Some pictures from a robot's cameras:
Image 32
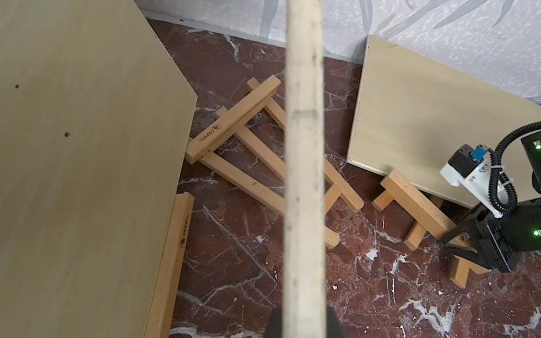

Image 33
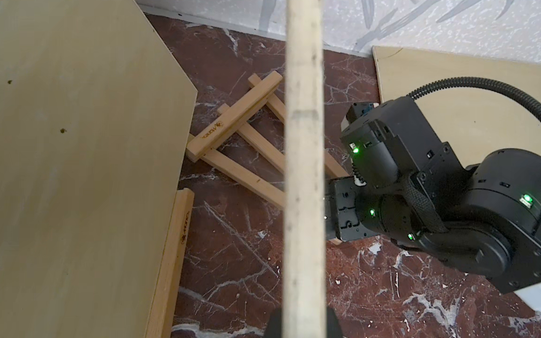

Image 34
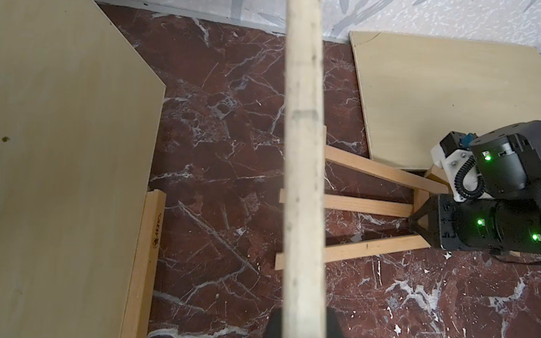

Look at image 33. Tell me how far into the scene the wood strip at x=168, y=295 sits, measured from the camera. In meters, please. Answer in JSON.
{"value_m": 0.360}
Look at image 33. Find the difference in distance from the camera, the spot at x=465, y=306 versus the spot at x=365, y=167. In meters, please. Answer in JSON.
{"value_m": 0.197}
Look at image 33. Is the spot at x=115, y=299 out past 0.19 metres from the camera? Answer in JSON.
{"value": true}
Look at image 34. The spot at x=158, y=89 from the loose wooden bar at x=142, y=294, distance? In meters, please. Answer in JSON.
{"value_m": 0.236}
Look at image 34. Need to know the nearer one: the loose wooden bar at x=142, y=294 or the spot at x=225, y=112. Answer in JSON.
{"value": "loose wooden bar at x=142, y=294"}
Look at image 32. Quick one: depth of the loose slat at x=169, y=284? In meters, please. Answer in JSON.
{"value_m": 0.364}
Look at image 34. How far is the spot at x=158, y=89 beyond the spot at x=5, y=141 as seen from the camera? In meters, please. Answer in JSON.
{"value_m": 0.192}
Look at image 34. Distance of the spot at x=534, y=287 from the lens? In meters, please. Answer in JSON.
{"value_m": 0.497}
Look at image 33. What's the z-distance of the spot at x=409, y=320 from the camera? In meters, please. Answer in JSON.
{"value_m": 0.442}
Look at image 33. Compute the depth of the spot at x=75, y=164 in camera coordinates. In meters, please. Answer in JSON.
{"value_m": 0.271}
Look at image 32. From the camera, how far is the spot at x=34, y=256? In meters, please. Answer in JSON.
{"value_m": 0.239}
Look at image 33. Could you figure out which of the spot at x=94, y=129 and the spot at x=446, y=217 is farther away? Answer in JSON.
{"value": "spot at x=94, y=129"}
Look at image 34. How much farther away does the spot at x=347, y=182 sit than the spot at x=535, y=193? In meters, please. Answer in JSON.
{"value_m": 0.231}
